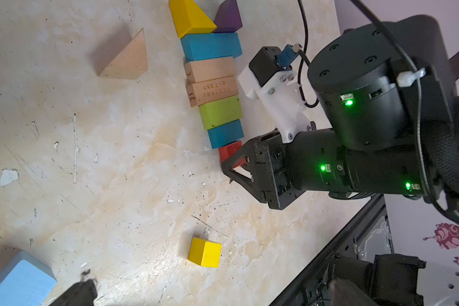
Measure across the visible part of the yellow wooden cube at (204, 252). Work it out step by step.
Actual size ≈ 3.4 cm
Endpoints: (190, 249), (219, 256)
Apparent size = √((219 − 190)² + (256 − 249)²) = 30 px
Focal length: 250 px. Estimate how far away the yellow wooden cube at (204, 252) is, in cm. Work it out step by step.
Distance from the camera = focal length × actual size / apparent size = 250 × 3.4 / 30 = 28.3 cm
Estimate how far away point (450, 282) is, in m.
0.332
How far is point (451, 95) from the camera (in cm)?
15.7
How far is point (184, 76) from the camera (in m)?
0.311
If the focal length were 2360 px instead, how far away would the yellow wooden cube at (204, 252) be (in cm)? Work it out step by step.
Distance from the camera = focal length × actual size / apparent size = 2360 × 3.4 / 30 = 267.5 cm
